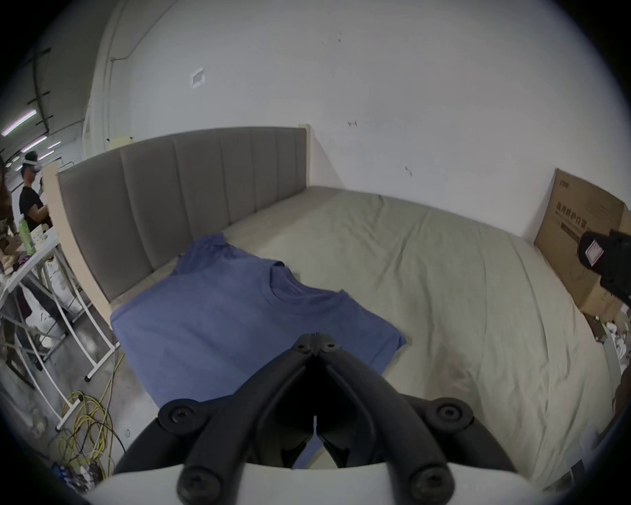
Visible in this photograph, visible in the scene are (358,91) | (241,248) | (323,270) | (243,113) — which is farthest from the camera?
(243,113)

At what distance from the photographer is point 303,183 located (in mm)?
1103

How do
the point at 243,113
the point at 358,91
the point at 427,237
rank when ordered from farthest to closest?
the point at 243,113 → the point at 358,91 → the point at 427,237

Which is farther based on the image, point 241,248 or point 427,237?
point 427,237

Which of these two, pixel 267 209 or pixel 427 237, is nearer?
pixel 427 237

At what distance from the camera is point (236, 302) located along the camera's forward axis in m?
0.357

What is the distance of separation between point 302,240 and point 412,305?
352 mm

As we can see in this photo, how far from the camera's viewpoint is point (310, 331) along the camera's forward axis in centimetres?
31.2

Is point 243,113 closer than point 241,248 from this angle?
No

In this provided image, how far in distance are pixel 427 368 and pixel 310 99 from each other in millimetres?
1295

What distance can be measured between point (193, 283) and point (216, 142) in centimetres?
44.4

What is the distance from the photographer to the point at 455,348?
0.863 ft

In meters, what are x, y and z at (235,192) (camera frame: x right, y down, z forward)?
(-0.294, -0.221, 0.657)

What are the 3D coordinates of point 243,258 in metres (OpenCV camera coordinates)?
(-0.183, 0.014, 0.472)

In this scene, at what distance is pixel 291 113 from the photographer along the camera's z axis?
1008 mm

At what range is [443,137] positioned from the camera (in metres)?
0.745

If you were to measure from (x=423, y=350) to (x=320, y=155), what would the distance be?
1117 mm

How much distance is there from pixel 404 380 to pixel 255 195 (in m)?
0.780

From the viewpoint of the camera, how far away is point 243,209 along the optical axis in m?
0.721

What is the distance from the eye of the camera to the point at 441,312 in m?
0.337

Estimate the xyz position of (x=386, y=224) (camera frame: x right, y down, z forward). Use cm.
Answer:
(26.1, -10.1, 68.4)

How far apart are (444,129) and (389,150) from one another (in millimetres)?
329

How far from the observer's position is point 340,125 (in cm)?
94.7
